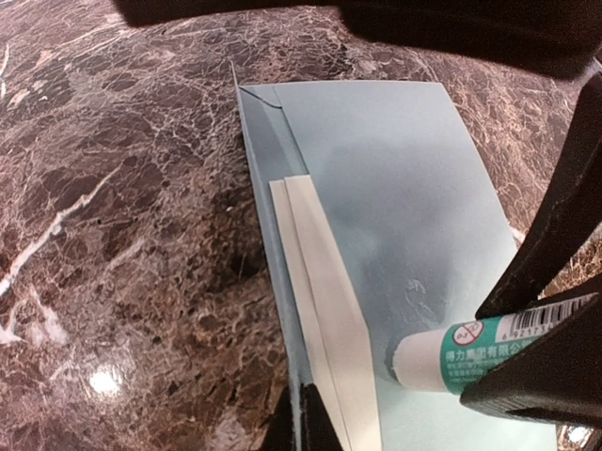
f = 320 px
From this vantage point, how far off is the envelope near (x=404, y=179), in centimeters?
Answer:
13.3
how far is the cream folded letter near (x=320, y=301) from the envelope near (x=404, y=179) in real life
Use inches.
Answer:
2.5
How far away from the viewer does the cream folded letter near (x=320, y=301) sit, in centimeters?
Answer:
10.9
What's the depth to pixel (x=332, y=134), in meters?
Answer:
0.137
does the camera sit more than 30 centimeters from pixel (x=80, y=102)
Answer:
No
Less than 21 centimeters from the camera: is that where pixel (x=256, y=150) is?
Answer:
Yes
